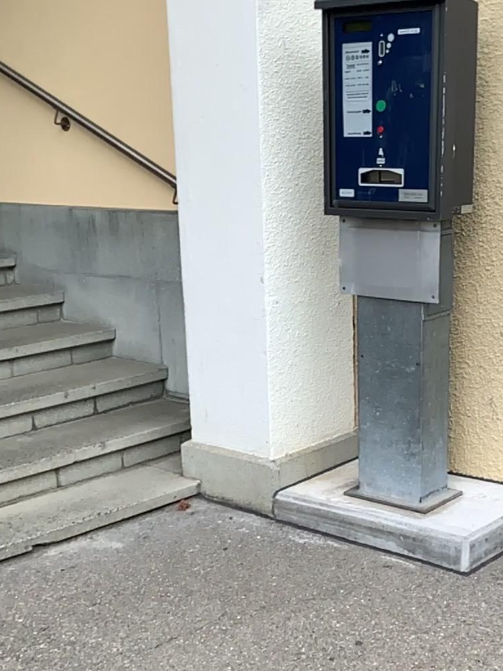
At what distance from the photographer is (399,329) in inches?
142

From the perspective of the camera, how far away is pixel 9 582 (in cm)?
338

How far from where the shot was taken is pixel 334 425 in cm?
414

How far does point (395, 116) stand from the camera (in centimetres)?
345

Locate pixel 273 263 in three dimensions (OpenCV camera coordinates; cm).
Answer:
(8, -25, 380)

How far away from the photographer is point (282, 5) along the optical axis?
369 centimetres

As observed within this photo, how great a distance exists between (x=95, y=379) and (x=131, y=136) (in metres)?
1.06

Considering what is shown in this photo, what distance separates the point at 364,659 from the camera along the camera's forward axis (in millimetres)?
2869

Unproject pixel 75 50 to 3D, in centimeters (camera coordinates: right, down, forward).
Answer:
(-76, -123, 489)

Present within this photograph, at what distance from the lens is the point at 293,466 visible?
402 cm

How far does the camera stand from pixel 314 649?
9.62 feet

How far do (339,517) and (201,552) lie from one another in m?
0.49

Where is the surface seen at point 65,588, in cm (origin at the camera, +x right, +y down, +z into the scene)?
(-58, 79, 334)

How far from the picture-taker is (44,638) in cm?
303
